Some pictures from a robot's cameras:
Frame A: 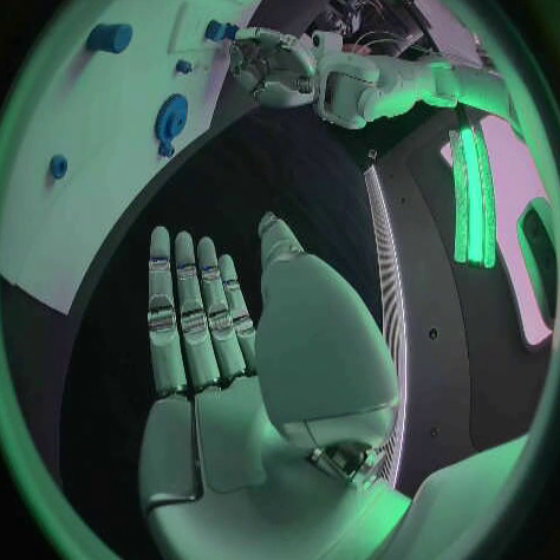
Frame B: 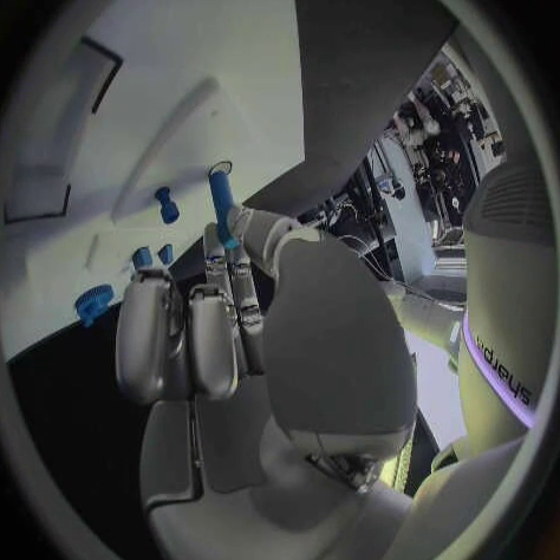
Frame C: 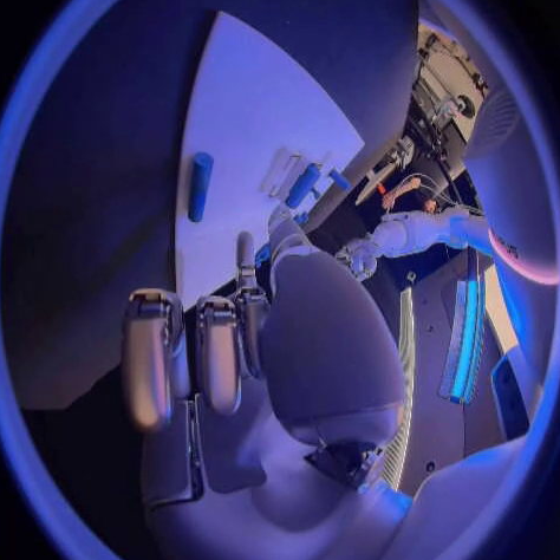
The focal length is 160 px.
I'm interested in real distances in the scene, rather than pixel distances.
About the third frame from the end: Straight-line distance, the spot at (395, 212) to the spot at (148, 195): 2.7 meters.
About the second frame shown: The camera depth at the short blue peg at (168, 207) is 0.1 meters.
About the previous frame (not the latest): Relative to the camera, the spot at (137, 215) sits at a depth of 0.1 meters.
